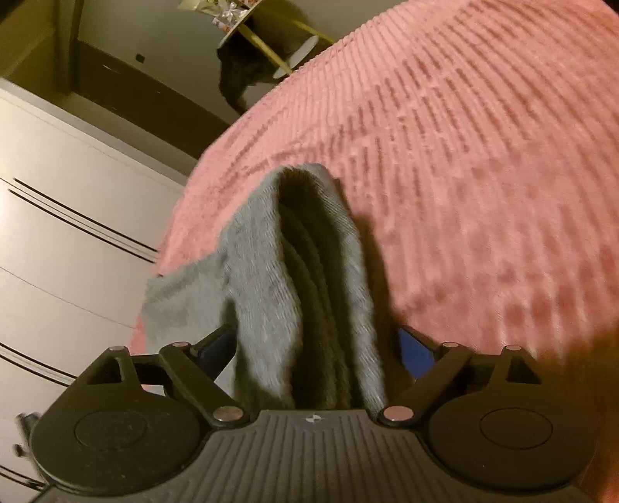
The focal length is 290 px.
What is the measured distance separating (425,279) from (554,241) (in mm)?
70

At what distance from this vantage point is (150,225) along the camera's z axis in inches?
54.30

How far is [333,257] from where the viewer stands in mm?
153

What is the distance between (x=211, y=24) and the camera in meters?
1.40

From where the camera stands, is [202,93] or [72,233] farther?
[202,93]

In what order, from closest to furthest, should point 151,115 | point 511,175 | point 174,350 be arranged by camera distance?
1. point 174,350
2. point 511,175
3. point 151,115

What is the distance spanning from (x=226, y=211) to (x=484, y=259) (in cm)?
36.4

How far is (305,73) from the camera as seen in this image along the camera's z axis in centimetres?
41.6

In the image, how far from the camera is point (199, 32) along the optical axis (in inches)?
57.41

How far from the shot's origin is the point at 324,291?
0.14 metres

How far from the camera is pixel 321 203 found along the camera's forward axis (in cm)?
16.7

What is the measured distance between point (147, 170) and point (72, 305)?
0.86 metres

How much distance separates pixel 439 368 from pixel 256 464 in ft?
0.19

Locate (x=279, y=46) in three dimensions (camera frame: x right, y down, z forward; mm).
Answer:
(-212, -1385, 1465)

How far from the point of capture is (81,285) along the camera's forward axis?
1.15m

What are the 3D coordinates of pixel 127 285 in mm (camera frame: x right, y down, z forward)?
(-975, 115, 1303)

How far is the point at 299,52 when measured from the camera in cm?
139.1

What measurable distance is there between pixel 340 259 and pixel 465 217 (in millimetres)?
70

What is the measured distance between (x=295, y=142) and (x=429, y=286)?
0.835 feet

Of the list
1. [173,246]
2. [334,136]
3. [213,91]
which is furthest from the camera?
[213,91]

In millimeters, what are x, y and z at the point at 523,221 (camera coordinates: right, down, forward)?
(99, -20, 109)

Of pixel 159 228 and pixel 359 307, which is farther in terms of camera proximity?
pixel 159 228

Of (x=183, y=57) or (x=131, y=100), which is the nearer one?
(x=183, y=57)
